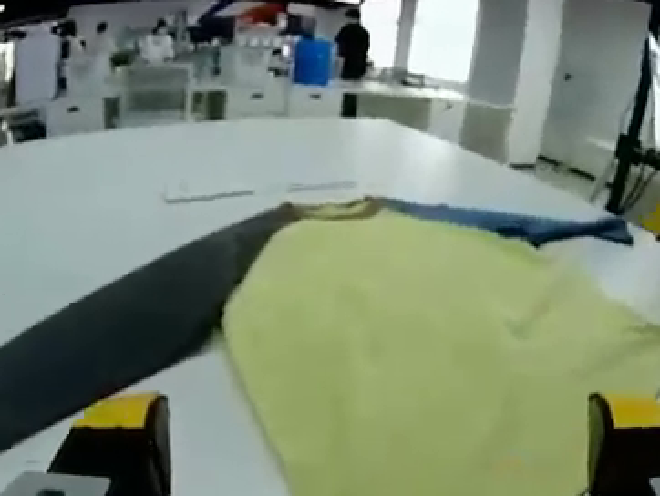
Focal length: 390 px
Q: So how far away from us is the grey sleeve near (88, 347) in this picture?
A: 0.248 m.
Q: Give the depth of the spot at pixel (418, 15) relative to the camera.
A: 5.046 m.
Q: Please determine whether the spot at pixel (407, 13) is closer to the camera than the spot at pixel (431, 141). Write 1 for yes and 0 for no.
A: 0
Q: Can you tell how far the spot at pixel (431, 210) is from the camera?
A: 0.508 m.
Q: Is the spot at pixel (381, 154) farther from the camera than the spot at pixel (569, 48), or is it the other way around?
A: The spot at pixel (569, 48).
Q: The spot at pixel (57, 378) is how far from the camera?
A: 0.215 m.
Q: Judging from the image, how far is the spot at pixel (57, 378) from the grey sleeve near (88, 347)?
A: 0.039 m.
